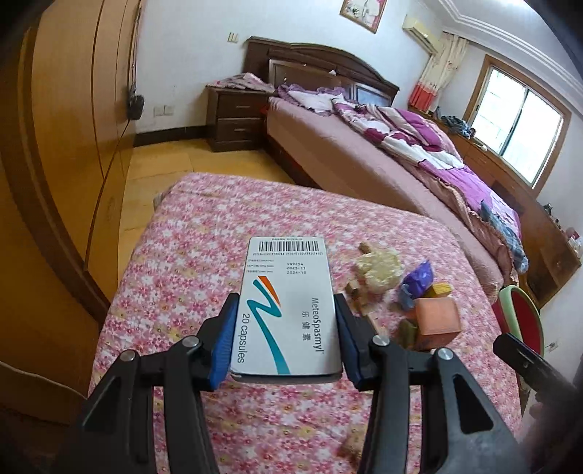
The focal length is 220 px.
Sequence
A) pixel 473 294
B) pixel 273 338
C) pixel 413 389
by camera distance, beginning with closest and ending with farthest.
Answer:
pixel 273 338 < pixel 413 389 < pixel 473 294

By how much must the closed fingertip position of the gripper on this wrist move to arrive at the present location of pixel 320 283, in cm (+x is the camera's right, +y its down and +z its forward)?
(1.7, -1.2, -1.3)

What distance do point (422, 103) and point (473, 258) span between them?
10.264ft

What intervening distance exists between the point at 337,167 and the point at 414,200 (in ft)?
1.470

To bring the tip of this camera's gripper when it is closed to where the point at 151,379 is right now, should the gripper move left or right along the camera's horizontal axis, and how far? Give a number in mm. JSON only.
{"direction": "left", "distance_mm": 51}

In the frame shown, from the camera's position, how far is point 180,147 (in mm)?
1575

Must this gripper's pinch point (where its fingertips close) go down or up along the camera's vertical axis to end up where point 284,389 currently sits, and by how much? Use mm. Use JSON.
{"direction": "down", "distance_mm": 88}

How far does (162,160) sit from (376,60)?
8.397 ft

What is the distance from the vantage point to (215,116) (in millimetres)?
1404

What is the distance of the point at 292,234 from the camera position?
0.292 m

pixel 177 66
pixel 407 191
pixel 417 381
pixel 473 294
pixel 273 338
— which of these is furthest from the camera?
pixel 177 66

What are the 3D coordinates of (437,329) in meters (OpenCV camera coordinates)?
(0.144, 0.085, 0.171)

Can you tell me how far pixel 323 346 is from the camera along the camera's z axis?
0.295 feet

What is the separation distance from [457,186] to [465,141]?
2.353m

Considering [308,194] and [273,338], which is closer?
[273,338]

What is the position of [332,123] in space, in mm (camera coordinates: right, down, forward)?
(290, -779, 1320)

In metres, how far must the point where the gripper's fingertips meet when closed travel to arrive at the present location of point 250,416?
0.107

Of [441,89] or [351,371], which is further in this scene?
[441,89]

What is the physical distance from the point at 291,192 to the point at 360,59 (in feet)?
8.133

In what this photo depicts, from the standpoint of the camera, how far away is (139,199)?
1.063 m

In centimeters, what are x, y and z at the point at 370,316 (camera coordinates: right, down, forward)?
(9.0, 8.3, 22.6)

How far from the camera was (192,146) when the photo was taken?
1.618m

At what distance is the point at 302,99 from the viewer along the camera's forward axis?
60.64 inches

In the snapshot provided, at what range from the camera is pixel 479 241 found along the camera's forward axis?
652 millimetres

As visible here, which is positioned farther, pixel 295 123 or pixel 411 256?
pixel 295 123

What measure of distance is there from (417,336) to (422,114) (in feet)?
11.834

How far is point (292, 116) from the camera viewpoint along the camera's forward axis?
1315 millimetres
